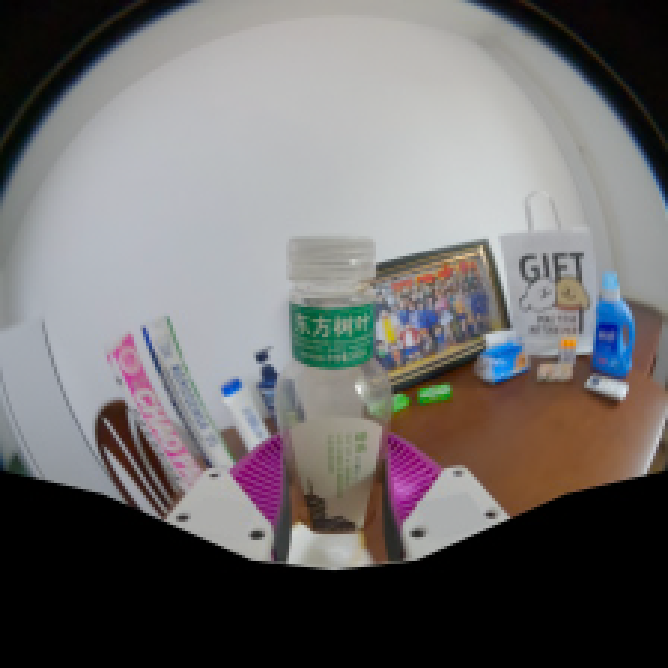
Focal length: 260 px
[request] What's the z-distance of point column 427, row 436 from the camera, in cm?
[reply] 47.8 centimetres
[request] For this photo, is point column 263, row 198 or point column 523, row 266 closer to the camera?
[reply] point column 523, row 266
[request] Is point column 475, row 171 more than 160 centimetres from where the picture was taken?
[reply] no
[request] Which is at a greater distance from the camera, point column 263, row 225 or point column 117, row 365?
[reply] point column 263, row 225
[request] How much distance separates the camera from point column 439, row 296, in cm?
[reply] 70.1 centimetres
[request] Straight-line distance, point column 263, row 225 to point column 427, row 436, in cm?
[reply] 67.1 centimetres
